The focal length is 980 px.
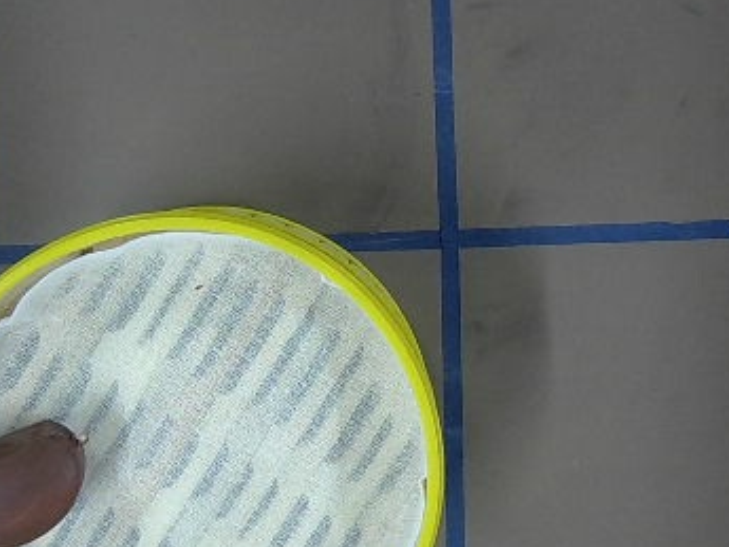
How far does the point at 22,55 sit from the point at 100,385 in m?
0.188

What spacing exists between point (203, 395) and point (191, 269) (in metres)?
0.056

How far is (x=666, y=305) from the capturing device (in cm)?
51.4

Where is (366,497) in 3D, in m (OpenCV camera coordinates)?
(0.001, 0.100, 0.435)

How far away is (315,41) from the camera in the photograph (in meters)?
0.507

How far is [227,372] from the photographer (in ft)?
1.423

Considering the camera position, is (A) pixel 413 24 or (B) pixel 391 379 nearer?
(B) pixel 391 379

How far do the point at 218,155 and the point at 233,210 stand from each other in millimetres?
32

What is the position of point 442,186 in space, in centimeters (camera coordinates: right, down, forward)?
(4.1, -4.5, 51.1)

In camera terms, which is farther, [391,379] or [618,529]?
[618,529]

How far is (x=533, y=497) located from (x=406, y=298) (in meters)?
0.128

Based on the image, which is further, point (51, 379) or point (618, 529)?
point (618, 529)

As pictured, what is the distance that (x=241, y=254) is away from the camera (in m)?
0.431

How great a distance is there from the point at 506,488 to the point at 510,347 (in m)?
0.077

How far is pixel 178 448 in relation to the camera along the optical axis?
0.437 m

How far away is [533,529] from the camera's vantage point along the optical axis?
525 millimetres

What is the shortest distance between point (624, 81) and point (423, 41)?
0.350 ft

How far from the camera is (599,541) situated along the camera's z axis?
525 millimetres

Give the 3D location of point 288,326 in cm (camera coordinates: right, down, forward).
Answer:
(-3.3, 2.3, 43.2)

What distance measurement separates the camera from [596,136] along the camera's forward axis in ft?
1.666

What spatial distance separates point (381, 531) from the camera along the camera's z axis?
17.12 inches
